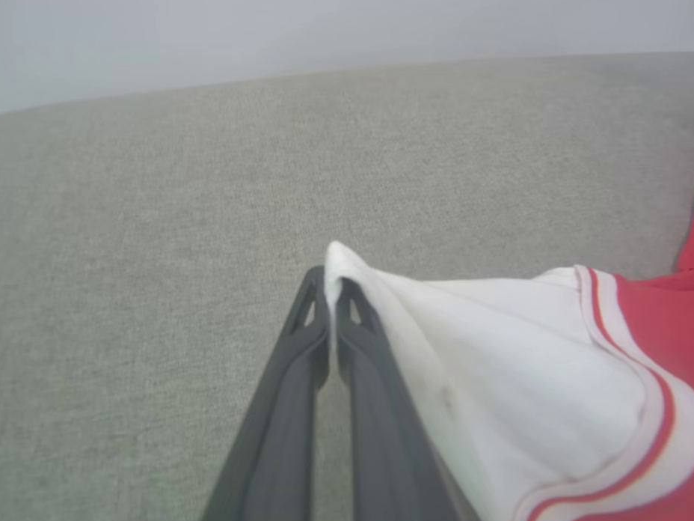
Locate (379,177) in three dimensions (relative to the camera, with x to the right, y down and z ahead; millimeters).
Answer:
(22, -55, 237)

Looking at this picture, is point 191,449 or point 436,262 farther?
point 436,262

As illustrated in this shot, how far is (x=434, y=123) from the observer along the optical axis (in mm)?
280

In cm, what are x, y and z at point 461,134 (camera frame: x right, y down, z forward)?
(8.6, -9.5, 27.0)

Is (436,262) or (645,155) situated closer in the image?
(436,262)

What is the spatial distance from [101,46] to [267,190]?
1.383ft

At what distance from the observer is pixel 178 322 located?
0.17 meters

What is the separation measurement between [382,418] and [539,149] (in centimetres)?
25.8

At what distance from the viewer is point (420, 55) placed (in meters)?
0.54

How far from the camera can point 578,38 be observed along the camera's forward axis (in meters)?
0.57

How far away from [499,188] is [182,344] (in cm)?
20.3

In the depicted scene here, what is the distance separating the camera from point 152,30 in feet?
1.49

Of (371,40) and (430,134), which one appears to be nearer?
(430,134)

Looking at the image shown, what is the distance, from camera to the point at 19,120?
0.997 feet

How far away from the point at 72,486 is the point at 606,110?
16.50 inches

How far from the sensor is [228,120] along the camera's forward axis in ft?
0.94

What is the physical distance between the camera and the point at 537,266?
193mm

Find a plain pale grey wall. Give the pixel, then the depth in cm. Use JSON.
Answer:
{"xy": [247, 30], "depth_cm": 47.2}
